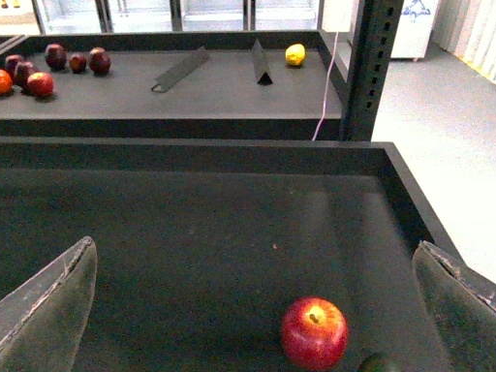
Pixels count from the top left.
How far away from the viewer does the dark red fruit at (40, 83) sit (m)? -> 1.166 metres.
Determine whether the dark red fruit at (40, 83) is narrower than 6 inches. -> Yes.
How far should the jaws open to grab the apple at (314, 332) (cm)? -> 7.8 centimetres.
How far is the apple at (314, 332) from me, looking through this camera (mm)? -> 441 millimetres.
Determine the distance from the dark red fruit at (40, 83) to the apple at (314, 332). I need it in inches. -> 42.4 inches.
